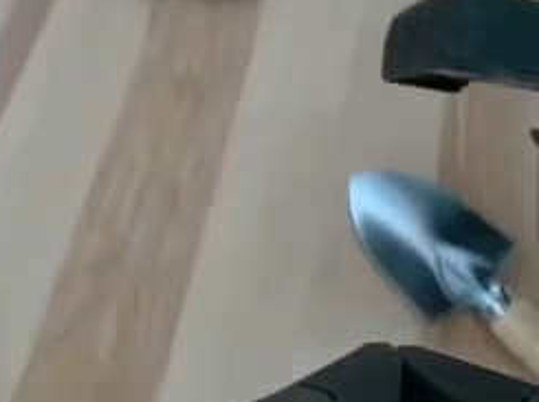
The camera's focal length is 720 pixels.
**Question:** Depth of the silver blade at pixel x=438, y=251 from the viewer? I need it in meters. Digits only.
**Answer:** 0.276

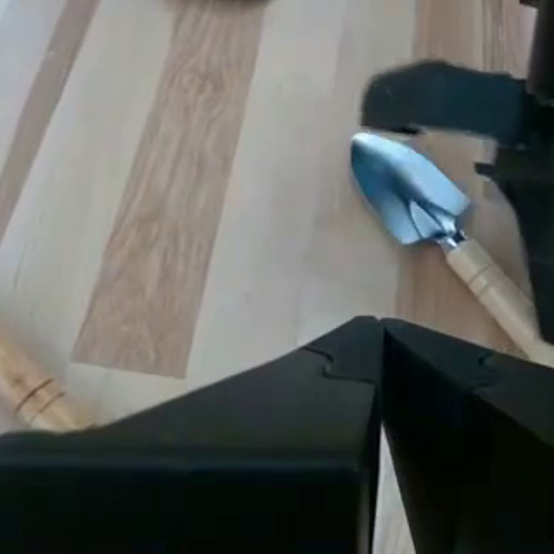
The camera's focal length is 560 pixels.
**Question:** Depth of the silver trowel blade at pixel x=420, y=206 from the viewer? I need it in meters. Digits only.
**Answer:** 0.276

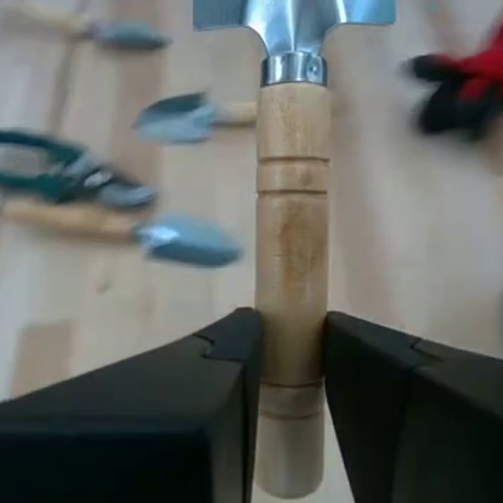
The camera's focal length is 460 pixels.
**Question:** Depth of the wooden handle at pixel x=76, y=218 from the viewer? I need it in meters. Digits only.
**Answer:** 0.336

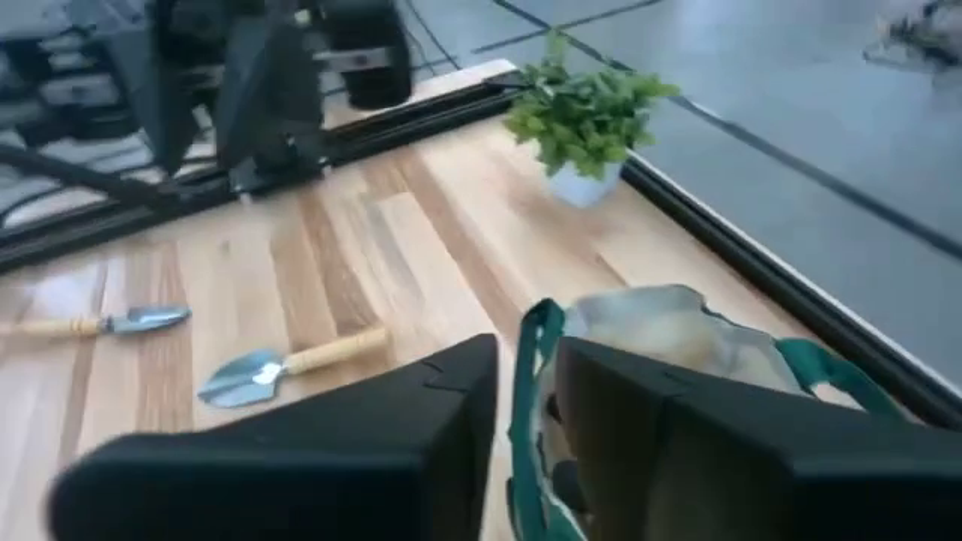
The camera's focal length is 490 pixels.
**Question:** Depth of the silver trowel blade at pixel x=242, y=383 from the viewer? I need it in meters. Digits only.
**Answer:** 0.418

